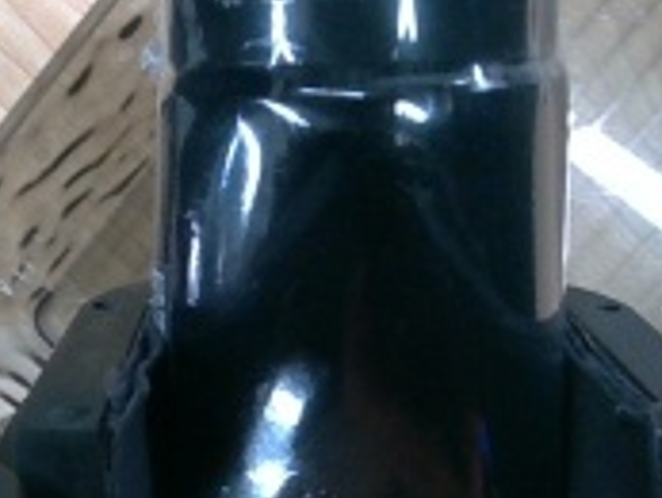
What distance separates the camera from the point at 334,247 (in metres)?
0.076

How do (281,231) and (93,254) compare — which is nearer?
(281,231)

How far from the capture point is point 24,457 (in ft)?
0.227

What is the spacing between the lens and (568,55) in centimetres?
23.1

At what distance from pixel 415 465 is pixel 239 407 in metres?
0.017

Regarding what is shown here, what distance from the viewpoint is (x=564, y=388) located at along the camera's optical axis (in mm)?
87

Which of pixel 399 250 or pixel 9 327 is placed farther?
pixel 9 327

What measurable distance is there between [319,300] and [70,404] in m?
0.024

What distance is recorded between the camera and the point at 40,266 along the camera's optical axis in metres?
0.245

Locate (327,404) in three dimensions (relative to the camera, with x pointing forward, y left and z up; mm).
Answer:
(77, 0, -14)

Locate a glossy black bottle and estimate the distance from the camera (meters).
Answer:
(357,316), 0.076 meters

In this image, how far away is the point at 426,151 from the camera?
0.248 ft

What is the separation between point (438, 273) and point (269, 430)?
0.071 feet

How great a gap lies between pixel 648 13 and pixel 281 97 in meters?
0.181

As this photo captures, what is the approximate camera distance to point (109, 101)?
0.202 metres

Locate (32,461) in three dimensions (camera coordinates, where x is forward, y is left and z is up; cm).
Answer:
(6.9, 2.6, -1.8)

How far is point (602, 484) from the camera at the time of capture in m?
0.081

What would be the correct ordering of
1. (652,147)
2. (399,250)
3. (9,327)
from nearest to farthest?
(399,250) → (652,147) → (9,327)
